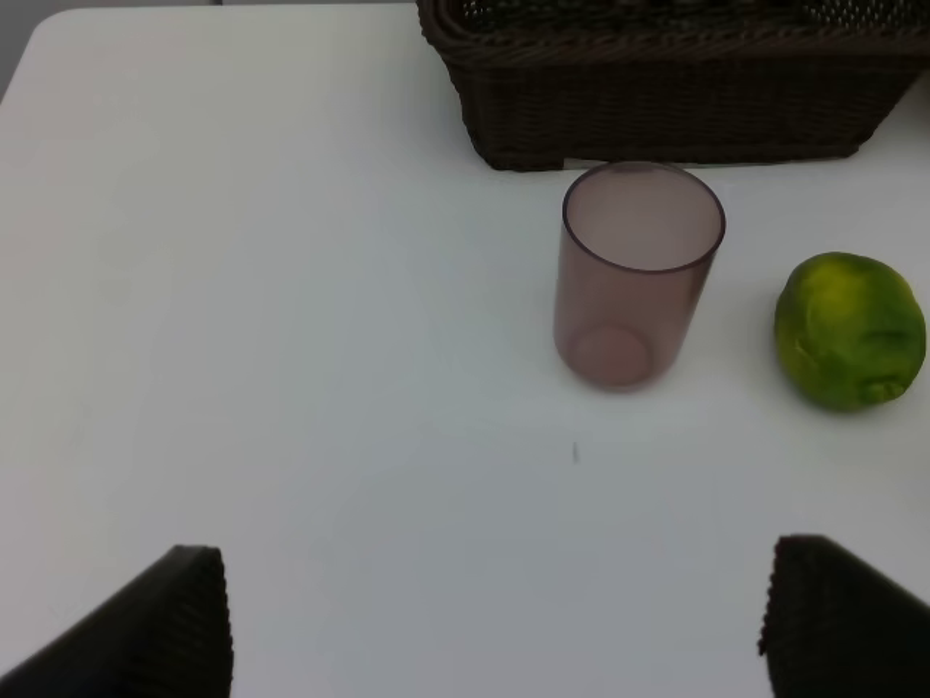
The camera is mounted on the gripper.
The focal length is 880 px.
Input: How much length does the mauve cup located at (644, 226) have?
Output: 107 millimetres
Input: With the gripper opened to 30 millimetres, will the mauve cup located at (644, 226) fit between the fingers?
Output: no
